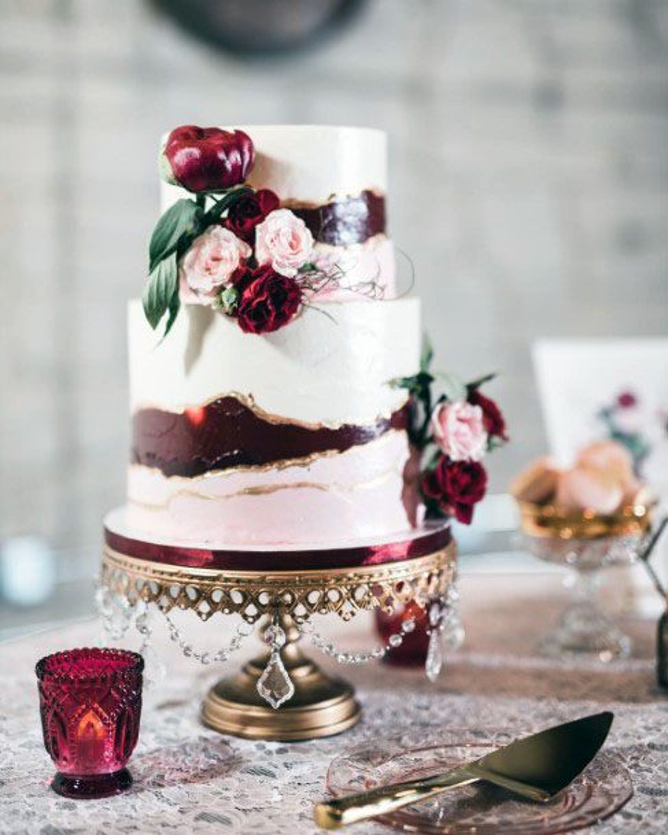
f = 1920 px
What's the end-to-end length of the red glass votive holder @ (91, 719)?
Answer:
It's about 0.10 m long.
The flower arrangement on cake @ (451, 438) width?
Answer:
0.07 m wide.
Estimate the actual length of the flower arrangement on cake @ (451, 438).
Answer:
Around 0.14 m, longest side.
